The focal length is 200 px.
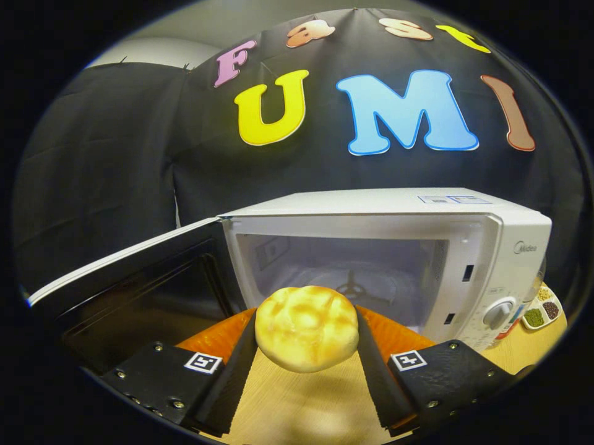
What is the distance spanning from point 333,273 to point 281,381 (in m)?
0.262

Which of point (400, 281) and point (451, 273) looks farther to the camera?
point (400, 281)

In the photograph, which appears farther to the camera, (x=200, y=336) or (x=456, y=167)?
(x=456, y=167)

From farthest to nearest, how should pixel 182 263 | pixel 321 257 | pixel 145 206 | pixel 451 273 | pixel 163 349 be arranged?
pixel 145 206
pixel 321 257
pixel 182 263
pixel 451 273
pixel 163 349

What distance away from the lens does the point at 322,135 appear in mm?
517

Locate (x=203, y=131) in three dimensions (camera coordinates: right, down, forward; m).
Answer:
(-0.401, -0.444, 0.716)

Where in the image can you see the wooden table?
(307, 408)

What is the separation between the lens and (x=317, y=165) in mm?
550

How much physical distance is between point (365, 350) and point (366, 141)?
0.516 meters

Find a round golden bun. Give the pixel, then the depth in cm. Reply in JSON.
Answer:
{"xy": [306, 327], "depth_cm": 10.1}

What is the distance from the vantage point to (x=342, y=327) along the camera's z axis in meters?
0.102

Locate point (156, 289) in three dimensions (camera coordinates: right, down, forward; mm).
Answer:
(-133, 70, 146)

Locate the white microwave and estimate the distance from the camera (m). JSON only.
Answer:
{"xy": [462, 247], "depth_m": 0.129}

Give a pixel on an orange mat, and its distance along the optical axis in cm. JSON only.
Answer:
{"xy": [394, 336], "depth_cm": 8.3}

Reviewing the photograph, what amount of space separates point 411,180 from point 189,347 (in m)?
0.534

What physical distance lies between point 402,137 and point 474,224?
1.320 ft

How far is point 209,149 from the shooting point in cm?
71.3

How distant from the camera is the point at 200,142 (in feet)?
2.388

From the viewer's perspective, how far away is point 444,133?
353 millimetres

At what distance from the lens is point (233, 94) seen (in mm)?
629

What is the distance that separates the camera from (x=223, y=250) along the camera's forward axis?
245mm

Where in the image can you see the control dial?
[499,311]
